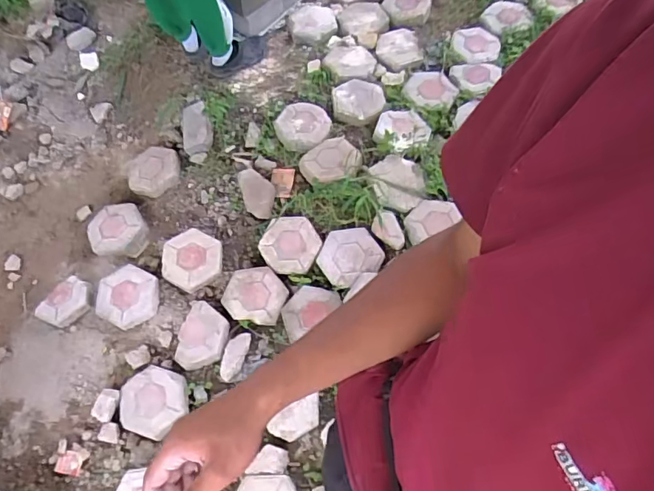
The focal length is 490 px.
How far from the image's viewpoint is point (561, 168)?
0.23m

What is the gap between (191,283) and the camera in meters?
1.62

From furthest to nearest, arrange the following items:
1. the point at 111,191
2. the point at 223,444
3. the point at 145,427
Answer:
1. the point at 111,191
2. the point at 145,427
3. the point at 223,444

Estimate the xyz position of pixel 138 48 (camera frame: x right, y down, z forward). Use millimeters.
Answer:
(-834, -872, 2122)

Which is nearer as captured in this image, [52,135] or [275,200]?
[275,200]

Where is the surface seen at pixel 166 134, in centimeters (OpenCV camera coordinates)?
(-64.7, -44.5, 194.0)

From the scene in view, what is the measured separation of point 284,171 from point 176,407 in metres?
0.89

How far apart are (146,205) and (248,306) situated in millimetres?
595

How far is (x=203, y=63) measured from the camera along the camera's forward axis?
200.5 centimetres

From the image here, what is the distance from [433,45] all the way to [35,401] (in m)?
2.14

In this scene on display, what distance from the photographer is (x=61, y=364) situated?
156.3cm

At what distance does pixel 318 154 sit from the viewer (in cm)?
180.7

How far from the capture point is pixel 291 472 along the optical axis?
1.42 meters

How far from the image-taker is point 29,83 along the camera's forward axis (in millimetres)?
2024

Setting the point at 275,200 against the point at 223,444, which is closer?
the point at 223,444

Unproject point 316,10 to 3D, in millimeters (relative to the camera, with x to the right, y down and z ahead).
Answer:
(-51, -1094, 2297)

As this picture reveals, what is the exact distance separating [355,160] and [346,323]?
135.8 cm

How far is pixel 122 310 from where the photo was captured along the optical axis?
1.57 meters

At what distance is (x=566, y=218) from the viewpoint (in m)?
0.22

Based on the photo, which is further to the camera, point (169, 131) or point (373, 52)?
point (373, 52)

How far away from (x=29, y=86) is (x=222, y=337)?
1435mm

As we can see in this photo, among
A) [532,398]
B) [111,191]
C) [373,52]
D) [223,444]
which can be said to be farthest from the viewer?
[373,52]

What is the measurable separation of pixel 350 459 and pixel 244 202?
1317mm
